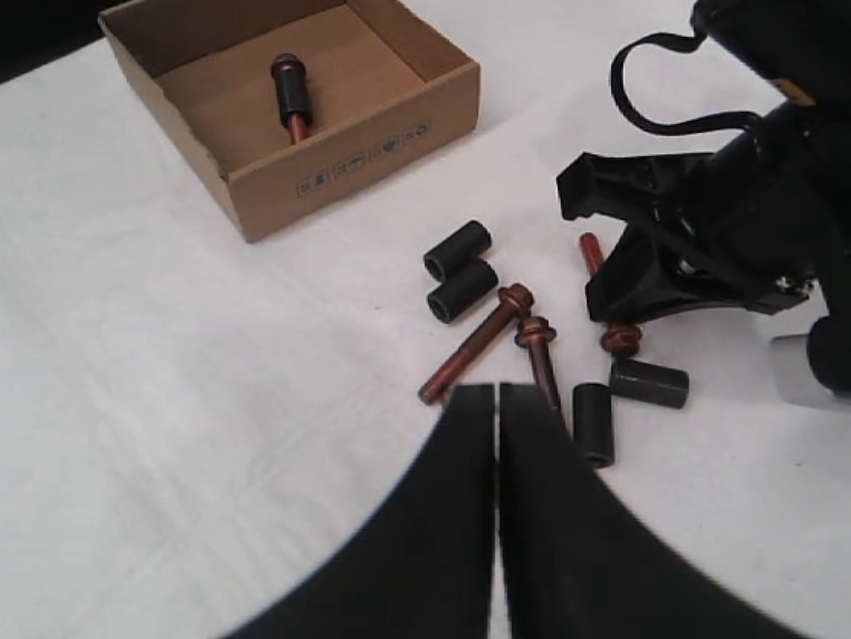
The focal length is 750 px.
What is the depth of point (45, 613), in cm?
28.8
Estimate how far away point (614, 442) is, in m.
0.344
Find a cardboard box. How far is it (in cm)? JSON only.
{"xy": [197, 43], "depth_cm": 45.9}
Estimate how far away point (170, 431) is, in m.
0.332
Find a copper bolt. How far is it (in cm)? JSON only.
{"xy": [515, 298], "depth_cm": 36.5}
